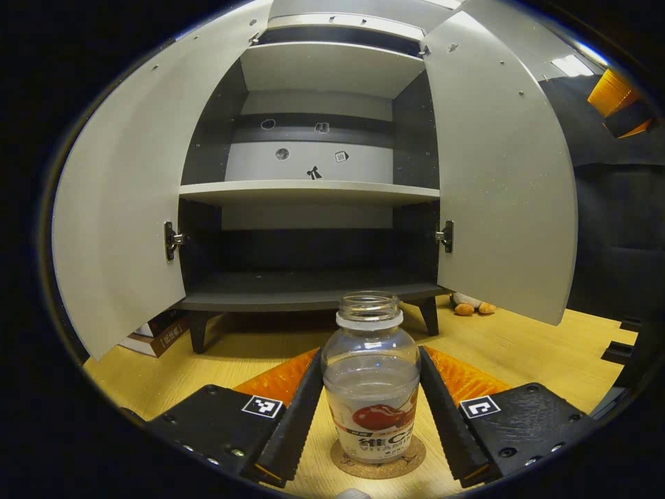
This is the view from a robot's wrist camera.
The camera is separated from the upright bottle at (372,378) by 10 cm.
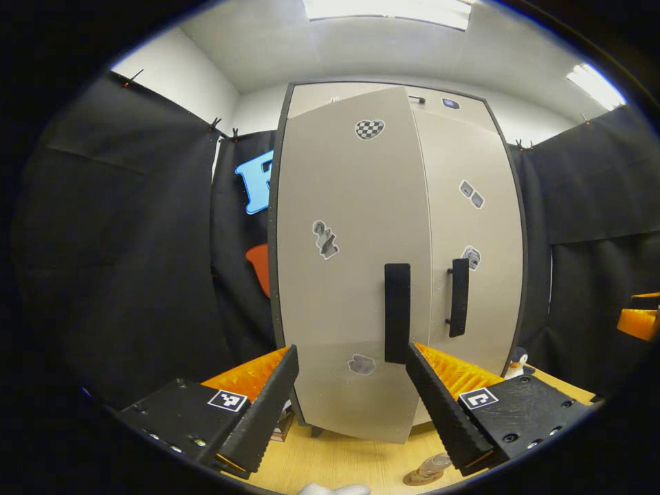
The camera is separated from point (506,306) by 32 cm.
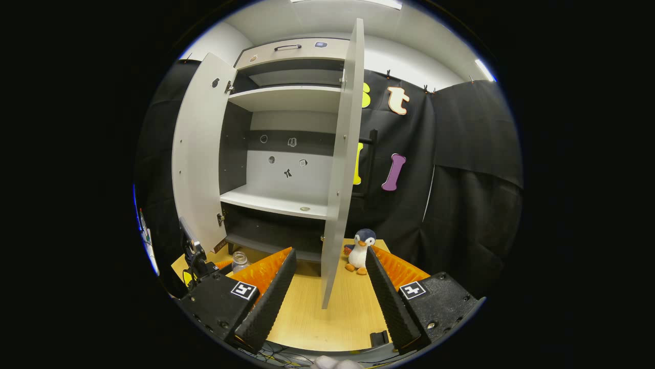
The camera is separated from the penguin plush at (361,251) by 60 cm.
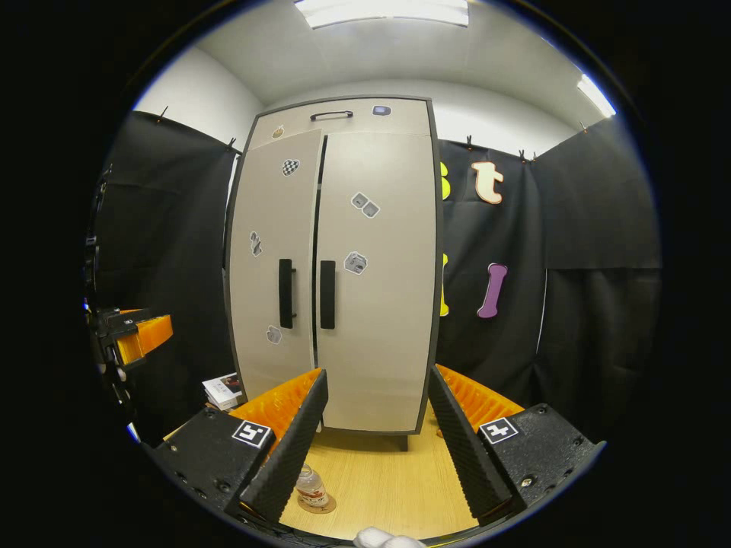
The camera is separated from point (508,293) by 99 cm.
